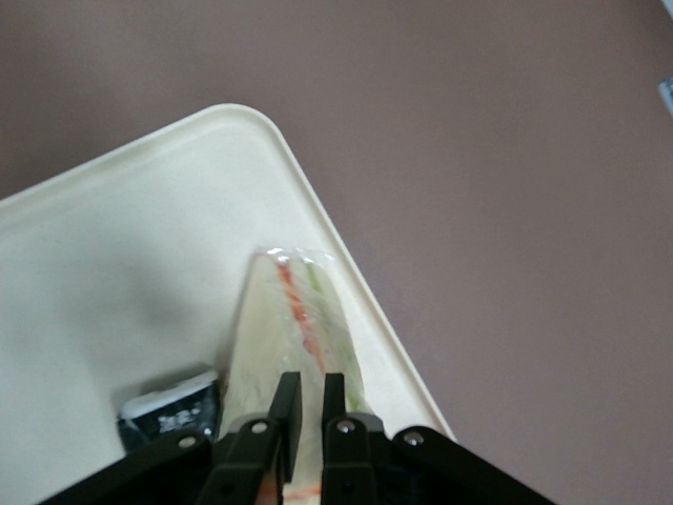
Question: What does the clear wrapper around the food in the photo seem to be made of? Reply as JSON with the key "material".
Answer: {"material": "plastic"}

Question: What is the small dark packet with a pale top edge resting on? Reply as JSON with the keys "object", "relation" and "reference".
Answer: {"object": "small dark packet", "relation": "on", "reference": "white tray"}

Question: Please tell me the depth of the tray located at [116, 254] as seen from the camera.
Answer: 24.8 cm

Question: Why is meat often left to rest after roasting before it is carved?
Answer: Resting helps the meat keep its juices when it is cut.

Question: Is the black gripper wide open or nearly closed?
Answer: Nearly closed, small gap

Question: What's the z-distance of the spot located at [168, 419] from the camera?
Answer: 22.1 cm

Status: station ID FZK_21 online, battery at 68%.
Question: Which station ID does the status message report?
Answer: FZK_21

Question: Is the spot at [524, 468] set back farther from the camera than the sandwich located at [294, 317]?
Answer: yes

